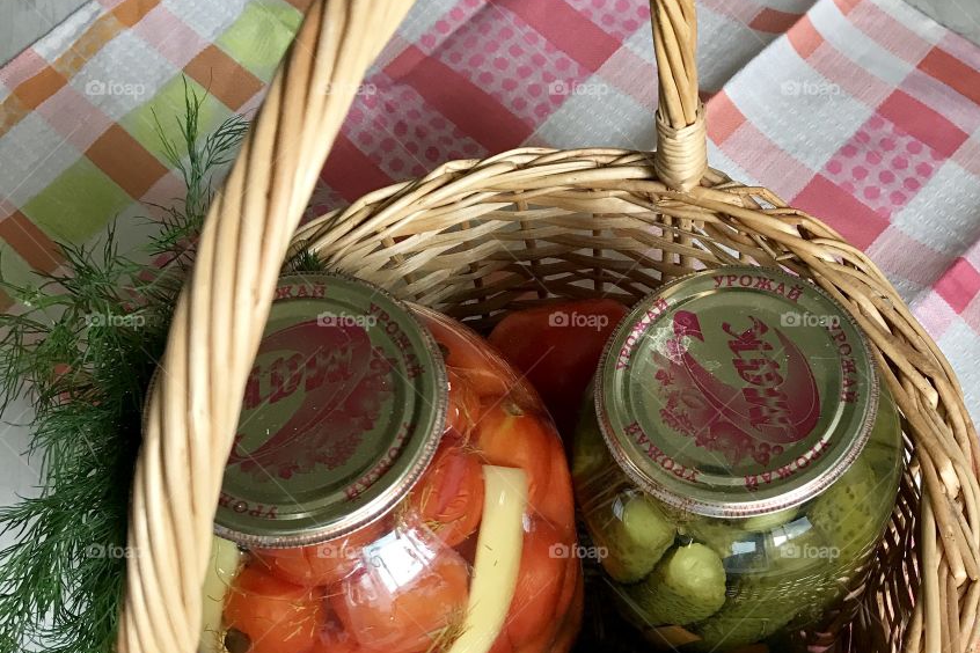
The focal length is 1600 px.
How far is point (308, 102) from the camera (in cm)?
39.0
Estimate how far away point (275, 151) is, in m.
0.392
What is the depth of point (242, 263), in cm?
38.9
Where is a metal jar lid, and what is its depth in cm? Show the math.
Position in the image: (737, 393)
Edges: (598, 408), (877, 374)
Apparent size = sqrt((877 - 598)^2 + (408 - 374)^2) = 281 px
Real size: about 9.2 cm
Depth = focal length * real size / apparent size = 1600 * 9.2 / 281 = 52.4 cm
